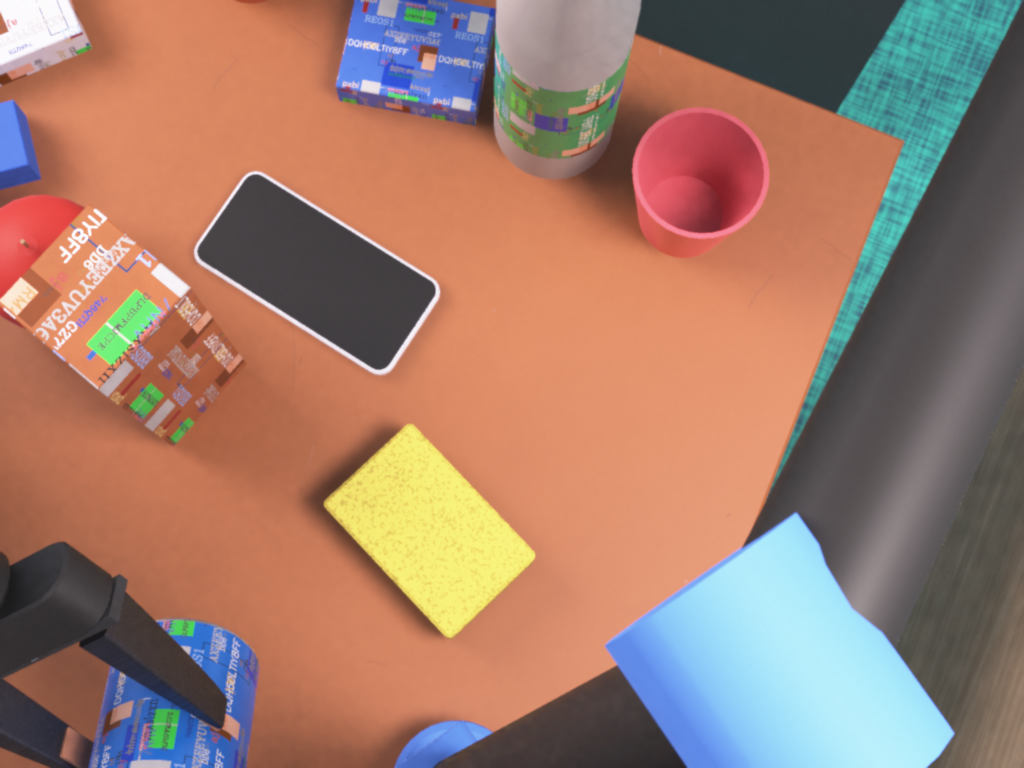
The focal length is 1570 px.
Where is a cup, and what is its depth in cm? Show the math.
Location: (697, 180)
Endpoints: (639, 216), (754, 134)
Apparent span = √((754 − 639)² + (216 − 134)²) = 141 px
Physical span ≈ 8.2 cm
Depth = focal length × physical span / apparent span = 1570 × 8.2 / 141 = 91.3 cm
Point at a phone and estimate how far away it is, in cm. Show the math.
Location: (317, 273)
Endpoints: (220, 211), (414, 333)
Apparent span = √((414 − 220)² + (333 − 211)²) = 229 px
Physical span ≈ 14.5 cm
Depth = focal length × physical span / apparent span = 1570 × 14.5 / 229 = 99.4 cm
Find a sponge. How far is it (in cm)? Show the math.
Location: (430, 531)
Endpoints: (366, 462), (493, 598)
Apparent span = √((493 − 366)² + (598 − 462)²) = 186 px
Physical span ≈ 11.0 cm
Depth = focal length × physical span / apparent span = 1570 × 11.0 / 186 = 92.8 cm
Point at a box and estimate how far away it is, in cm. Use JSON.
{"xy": [417, 57], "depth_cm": 98.3}
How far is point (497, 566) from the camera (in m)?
0.917
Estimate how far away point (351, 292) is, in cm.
97.3
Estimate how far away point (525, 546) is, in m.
0.920
